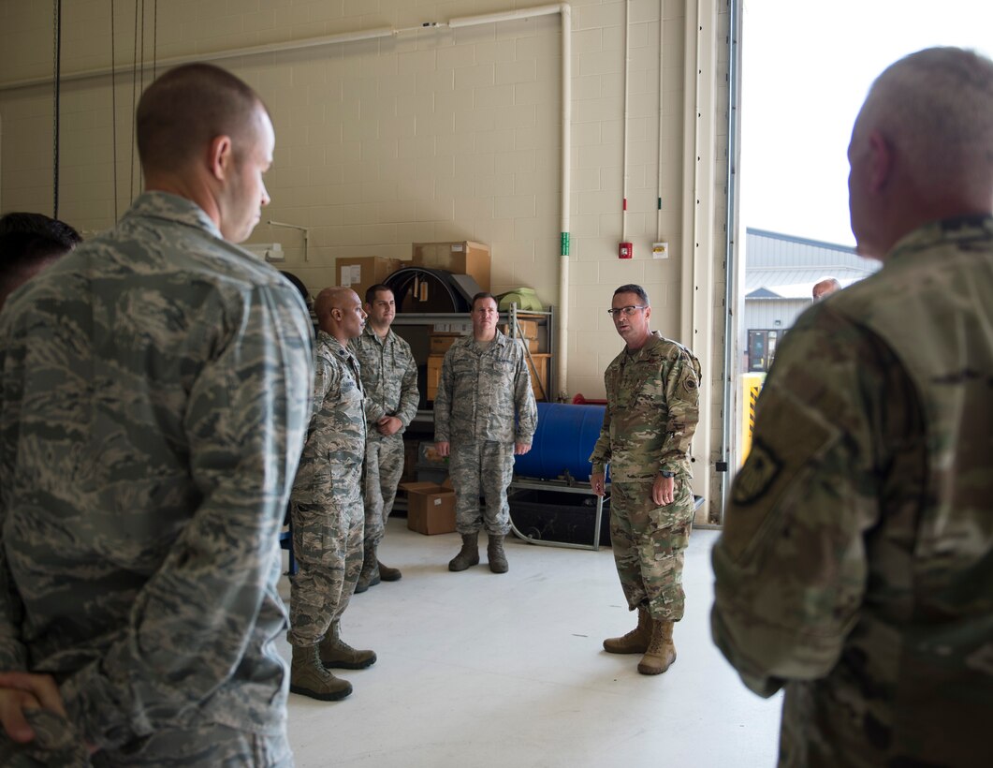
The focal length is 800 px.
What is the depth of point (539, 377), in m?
6.531
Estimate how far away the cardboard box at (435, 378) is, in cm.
635.0
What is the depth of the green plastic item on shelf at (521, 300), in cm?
637.9
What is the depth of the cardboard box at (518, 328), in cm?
634.6
